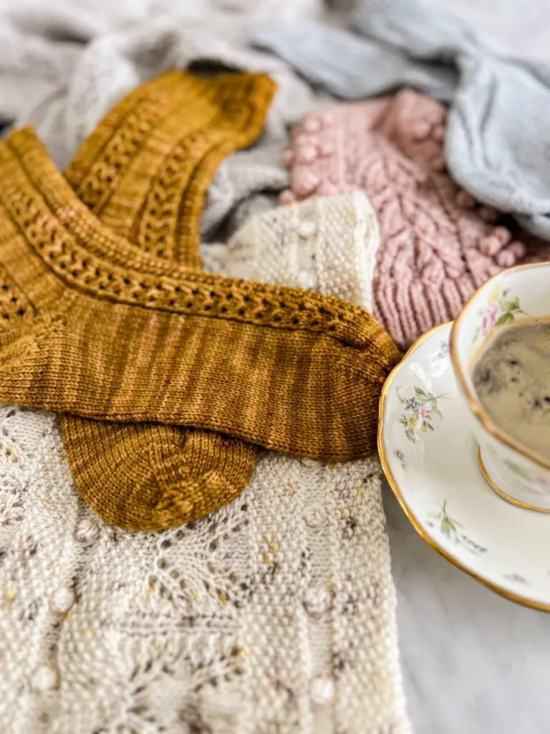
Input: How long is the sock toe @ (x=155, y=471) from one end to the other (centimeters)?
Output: 8.3 cm
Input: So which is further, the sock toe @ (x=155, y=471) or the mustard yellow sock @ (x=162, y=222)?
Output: The mustard yellow sock
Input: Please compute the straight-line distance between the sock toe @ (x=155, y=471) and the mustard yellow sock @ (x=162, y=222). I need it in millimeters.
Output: 157 mm
